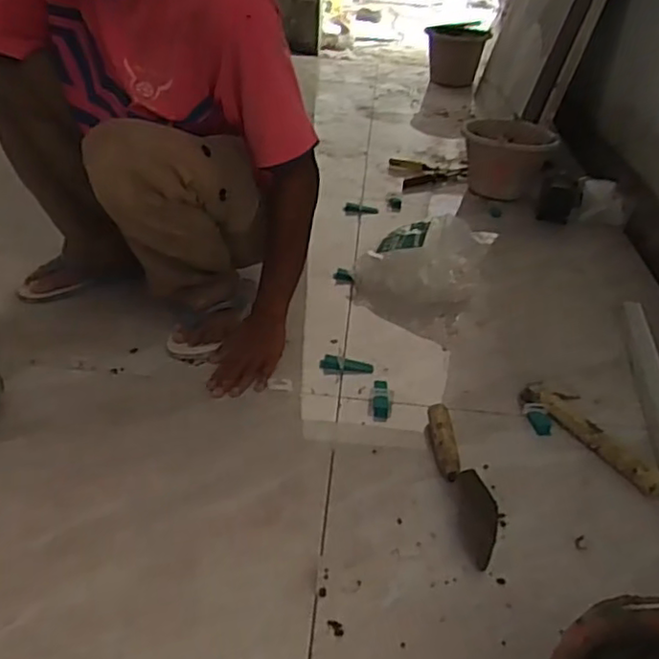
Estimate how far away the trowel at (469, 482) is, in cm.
90.2
